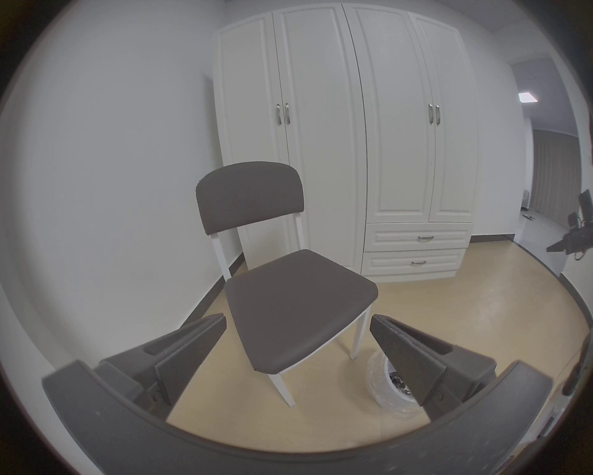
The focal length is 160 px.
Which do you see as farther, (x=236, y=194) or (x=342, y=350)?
(x=342, y=350)

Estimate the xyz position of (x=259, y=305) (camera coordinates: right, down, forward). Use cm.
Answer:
(-10.1, 18.3, 40.9)

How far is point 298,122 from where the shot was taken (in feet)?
2.280

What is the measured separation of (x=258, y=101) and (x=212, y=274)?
1107mm

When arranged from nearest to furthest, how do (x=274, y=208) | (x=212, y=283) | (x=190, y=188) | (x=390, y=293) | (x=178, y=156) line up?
(x=274, y=208)
(x=178, y=156)
(x=190, y=188)
(x=390, y=293)
(x=212, y=283)

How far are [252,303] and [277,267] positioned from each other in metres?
0.178

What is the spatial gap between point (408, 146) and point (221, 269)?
1.025m

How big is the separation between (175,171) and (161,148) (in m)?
0.151

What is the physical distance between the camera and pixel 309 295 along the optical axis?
42.8 cm

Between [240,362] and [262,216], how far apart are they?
684mm

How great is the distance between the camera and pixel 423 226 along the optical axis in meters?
0.791

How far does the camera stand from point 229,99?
0.671 meters

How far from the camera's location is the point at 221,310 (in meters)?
0.936

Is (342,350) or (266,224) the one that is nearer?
(342,350)

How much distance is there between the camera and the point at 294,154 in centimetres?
76.9

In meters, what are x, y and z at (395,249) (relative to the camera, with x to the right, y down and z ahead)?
(0.608, 0.071, 0.886)

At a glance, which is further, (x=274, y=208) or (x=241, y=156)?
(x=241, y=156)

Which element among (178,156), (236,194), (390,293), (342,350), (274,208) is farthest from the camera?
(390,293)

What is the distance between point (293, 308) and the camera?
39.1cm

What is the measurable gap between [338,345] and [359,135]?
102.5cm

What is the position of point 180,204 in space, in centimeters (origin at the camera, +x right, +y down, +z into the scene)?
(-65.8, -18.9, 77.3)

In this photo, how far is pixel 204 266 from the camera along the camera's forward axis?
0.962 m

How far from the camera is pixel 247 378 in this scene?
1.790 feet
